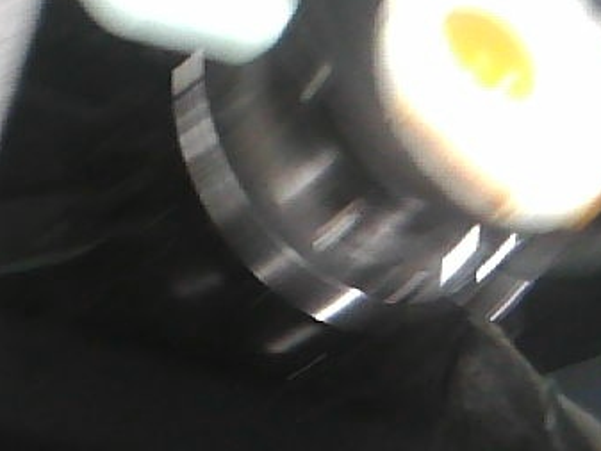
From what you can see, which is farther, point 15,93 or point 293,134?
point 293,134

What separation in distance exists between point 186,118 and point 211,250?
0.165ft

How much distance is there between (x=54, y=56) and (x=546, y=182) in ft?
0.591

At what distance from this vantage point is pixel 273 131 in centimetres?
33.1

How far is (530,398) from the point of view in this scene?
9.3 cm

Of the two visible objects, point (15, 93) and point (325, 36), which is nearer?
point (325, 36)

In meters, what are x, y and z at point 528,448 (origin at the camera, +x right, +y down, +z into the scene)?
(0.023, 0.022, 0.092)

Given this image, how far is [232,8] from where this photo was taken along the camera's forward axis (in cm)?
22.4

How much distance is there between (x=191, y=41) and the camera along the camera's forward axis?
0.219 metres

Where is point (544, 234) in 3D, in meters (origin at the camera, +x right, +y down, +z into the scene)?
(0.078, 0.003, 0.293)

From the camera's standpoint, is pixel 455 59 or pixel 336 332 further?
pixel 336 332

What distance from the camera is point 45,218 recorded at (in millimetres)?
290

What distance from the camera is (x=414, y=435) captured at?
334 mm

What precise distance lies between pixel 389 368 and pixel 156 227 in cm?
10.4

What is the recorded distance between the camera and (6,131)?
0.965ft

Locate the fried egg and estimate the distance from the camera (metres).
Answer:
(503, 66), 0.313 metres

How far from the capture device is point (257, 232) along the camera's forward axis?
0.320 m
